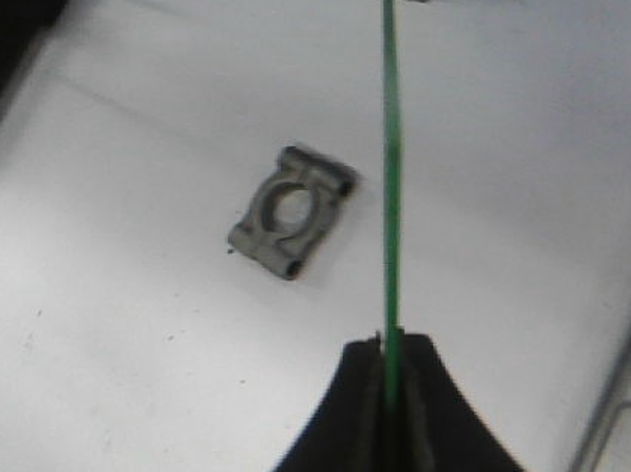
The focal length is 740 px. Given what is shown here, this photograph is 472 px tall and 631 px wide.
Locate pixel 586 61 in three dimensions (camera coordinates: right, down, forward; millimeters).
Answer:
(107, -69, 285)

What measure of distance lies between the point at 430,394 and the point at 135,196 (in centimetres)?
32.4

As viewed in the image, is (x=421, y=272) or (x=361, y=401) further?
(x=421, y=272)

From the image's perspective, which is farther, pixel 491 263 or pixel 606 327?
pixel 491 263

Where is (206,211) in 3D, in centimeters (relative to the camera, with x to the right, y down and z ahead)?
(-5.3, -1.2, 36.8)

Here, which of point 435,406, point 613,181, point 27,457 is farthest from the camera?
point 27,457

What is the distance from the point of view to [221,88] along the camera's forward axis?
385mm

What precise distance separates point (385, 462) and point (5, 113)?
442 millimetres

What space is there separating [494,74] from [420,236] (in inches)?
2.96

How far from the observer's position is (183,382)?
0.35m

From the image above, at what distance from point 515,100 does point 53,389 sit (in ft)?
0.87

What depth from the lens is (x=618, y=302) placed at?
25.7cm

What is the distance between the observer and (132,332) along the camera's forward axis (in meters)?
0.37

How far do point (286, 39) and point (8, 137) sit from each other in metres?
0.20

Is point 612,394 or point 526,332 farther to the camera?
point 526,332

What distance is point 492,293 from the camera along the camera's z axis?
0.28 m

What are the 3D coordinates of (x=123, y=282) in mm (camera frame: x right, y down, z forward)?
(-95, 23, 384)

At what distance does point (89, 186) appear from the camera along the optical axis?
417 mm

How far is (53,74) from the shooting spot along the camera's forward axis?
461mm

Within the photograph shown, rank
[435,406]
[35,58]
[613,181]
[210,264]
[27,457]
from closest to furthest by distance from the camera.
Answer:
[435,406], [613,181], [210,264], [27,457], [35,58]

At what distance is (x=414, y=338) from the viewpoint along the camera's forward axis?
0.367 feet

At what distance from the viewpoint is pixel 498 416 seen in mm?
269

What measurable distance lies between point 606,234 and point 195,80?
0.23 meters
